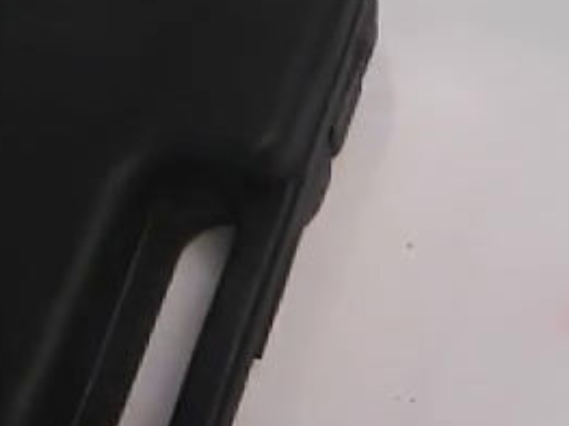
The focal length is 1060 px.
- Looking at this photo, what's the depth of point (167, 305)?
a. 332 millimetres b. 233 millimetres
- a
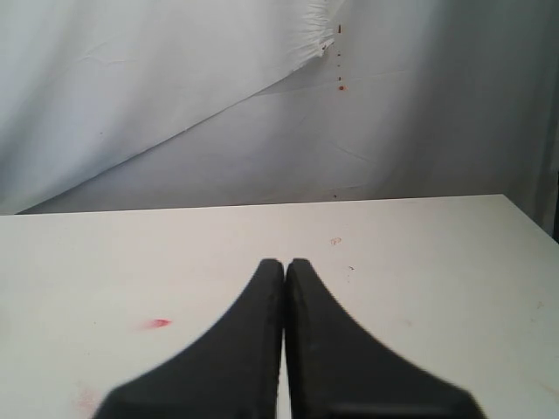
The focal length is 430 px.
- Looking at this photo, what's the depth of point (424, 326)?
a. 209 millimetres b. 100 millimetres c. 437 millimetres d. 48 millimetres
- c
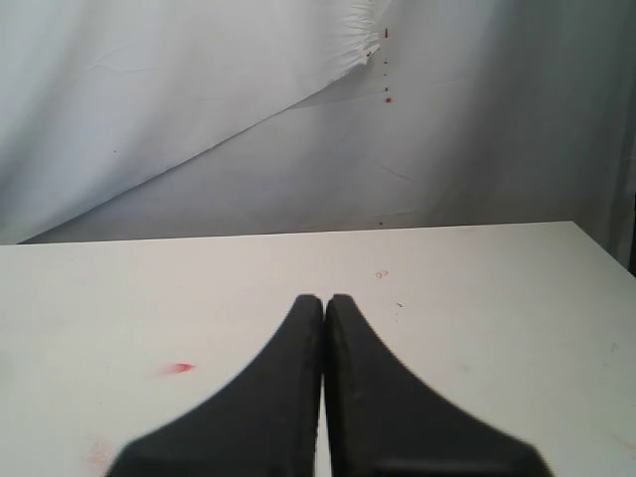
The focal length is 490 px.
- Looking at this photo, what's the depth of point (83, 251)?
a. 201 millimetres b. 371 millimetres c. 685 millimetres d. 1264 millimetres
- c
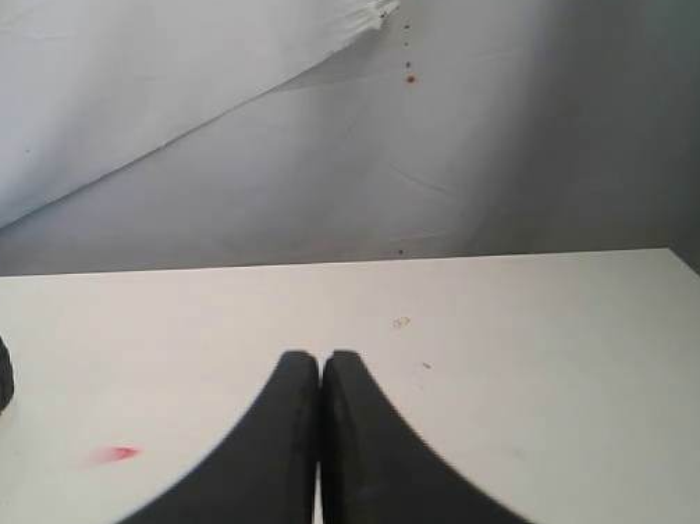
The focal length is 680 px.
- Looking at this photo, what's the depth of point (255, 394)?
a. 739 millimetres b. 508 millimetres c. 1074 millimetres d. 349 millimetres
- b
